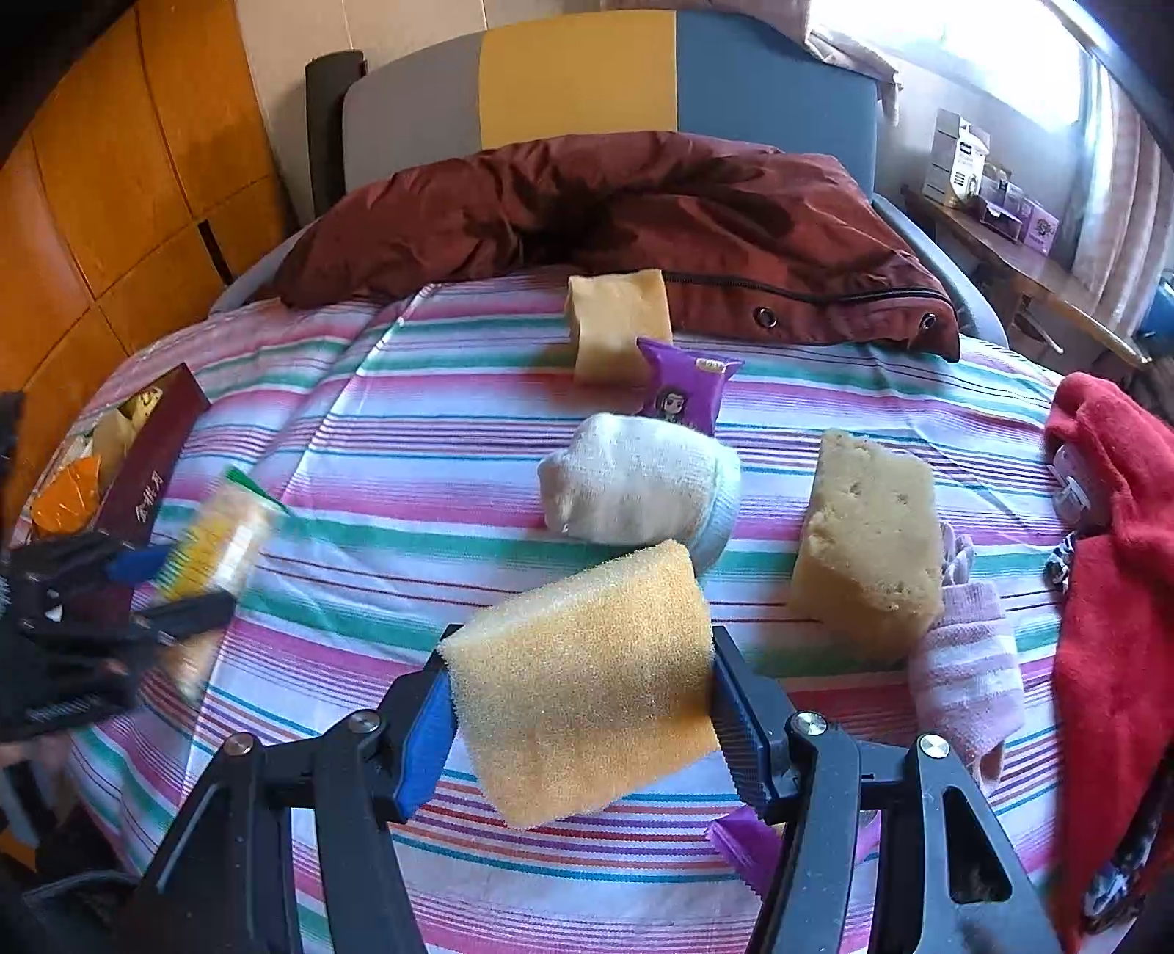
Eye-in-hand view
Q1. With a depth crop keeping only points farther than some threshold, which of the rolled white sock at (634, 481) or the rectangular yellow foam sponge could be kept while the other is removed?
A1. the rolled white sock

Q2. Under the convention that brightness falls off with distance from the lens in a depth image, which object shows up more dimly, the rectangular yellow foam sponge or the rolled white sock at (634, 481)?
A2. the rolled white sock

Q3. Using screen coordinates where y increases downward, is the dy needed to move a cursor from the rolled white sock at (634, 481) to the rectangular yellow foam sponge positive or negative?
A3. positive

